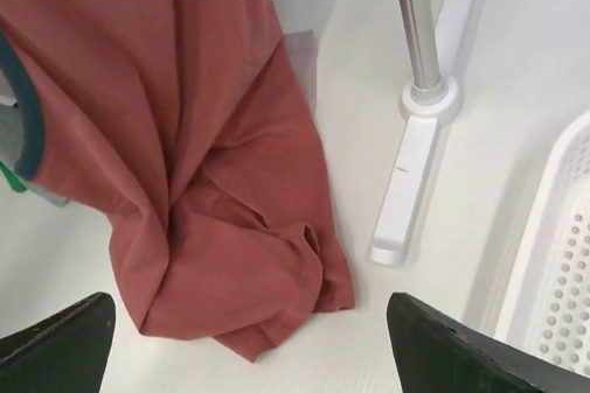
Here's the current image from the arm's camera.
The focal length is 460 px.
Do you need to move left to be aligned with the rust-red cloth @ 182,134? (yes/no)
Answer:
Yes.
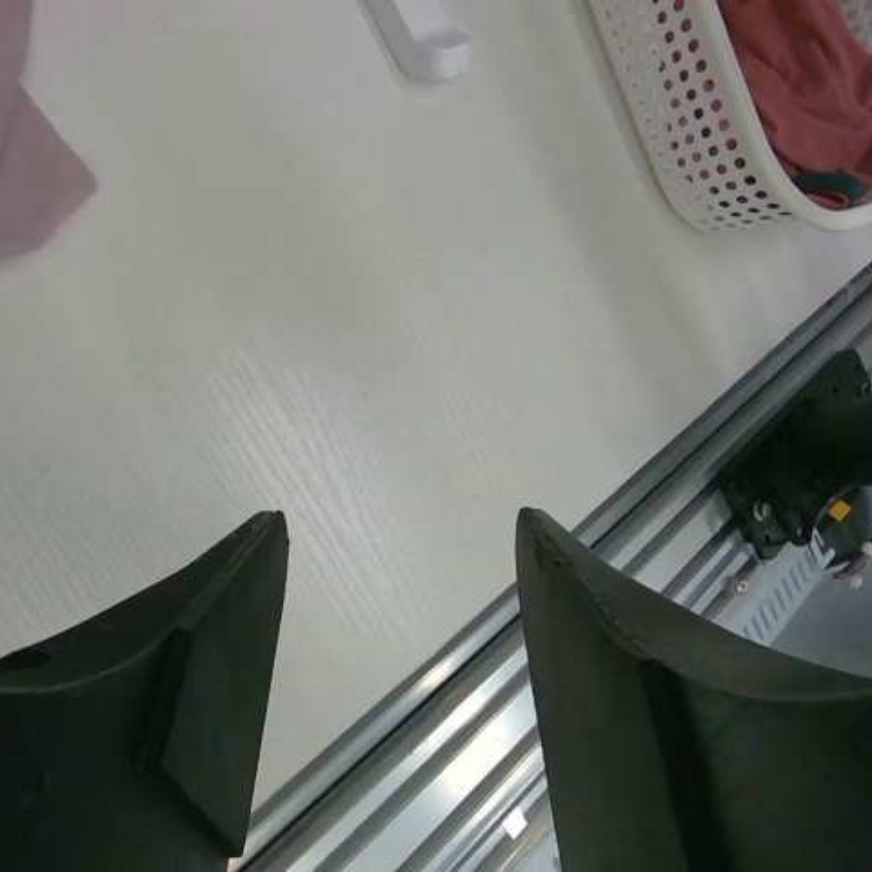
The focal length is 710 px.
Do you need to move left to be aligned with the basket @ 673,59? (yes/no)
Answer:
No.
